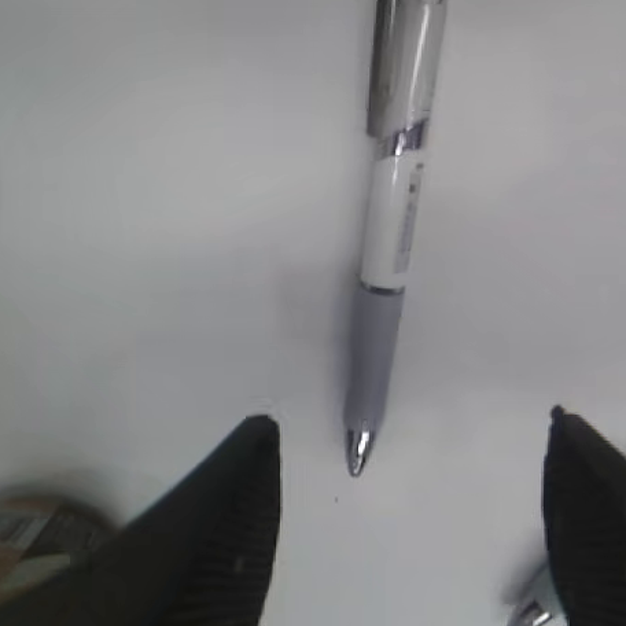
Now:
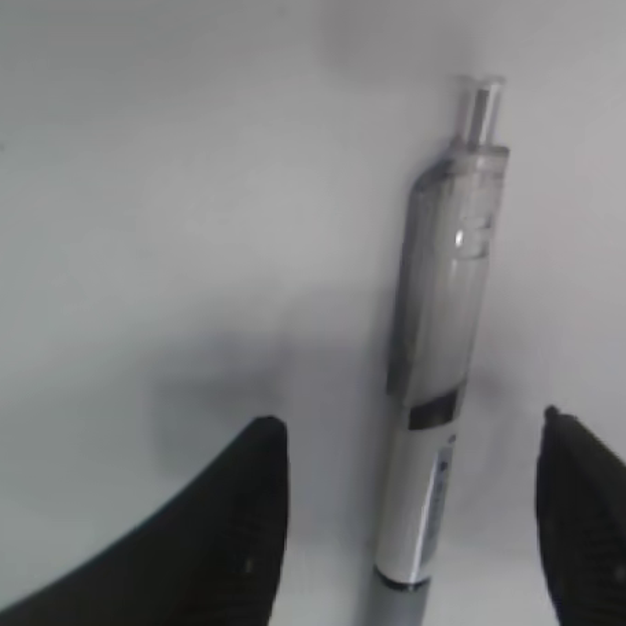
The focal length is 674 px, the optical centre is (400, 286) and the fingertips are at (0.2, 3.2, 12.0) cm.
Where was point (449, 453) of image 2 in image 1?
[418, 180]
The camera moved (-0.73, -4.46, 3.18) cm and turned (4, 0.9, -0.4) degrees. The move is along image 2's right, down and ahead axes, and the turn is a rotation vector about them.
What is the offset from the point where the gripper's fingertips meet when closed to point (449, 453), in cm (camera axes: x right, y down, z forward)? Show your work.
Same point in image 1: (418, 180)
Lens distortion: small
With the camera's turn undone = (418, 180) rotated by (-4, -0.9, 0.4) degrees = (408, 228)
Disparity in y = 228 - 453 = -225 px
Pixels from centre = 228 - 286 = -58 px
Depth = (focal length * move down - pixels from centre * move ahead) / disparity = (674 * (-4.46) - (-58) * 3.18) / (-225) = (-3006.04 - (-184.44)) / (-225) = -2821.6 / (-225) = 12.5 cm
Right of the camera = (x - centre x) * depth / focal length = (449 - 400) * 12.5 / 674 = 0.9 cm
Down from the camera = (y - centre y) * depth / focal length = (453 - 286) * 12.5 / 674 = 3.1 cm
From the fingertips = (right, down, depth) - fingertips = (0.9, 3.1, 12.5) - (0.2, 3.2, 12.0) = (0.7, -0.1, 0.5) cm
Between the fingers? maybe
